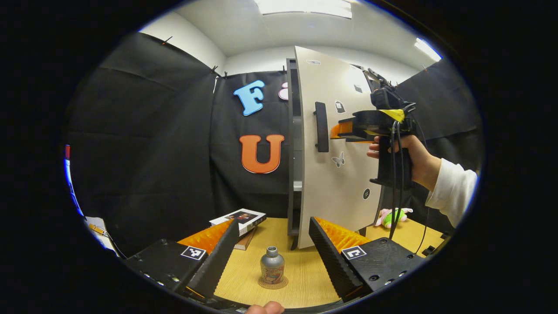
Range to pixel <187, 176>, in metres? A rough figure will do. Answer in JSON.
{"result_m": 0.75}
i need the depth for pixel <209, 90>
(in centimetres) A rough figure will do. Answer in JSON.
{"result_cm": 90}
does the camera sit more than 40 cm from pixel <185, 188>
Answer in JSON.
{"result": true}
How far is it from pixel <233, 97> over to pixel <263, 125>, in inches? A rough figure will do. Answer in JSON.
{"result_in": 16}
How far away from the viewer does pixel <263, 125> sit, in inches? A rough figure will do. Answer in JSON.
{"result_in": 37}
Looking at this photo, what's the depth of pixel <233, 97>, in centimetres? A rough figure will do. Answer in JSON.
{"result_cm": 99}
